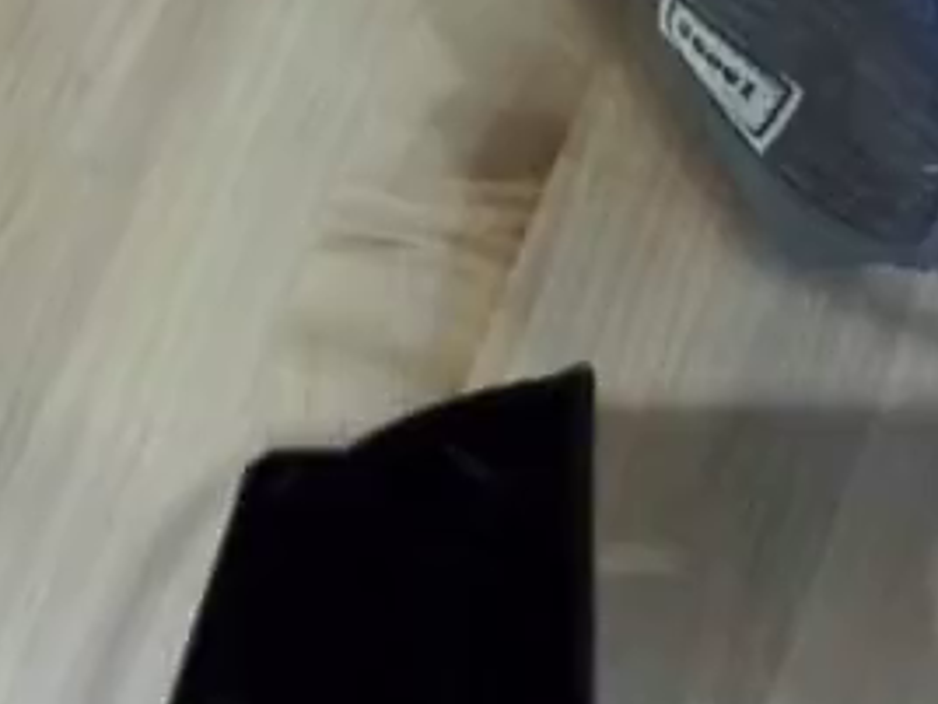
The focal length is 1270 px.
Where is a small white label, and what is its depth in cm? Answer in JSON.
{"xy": [761, 99], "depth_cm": 26.6}
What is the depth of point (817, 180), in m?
0.27
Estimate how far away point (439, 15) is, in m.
0.31
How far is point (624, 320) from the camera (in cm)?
30.0
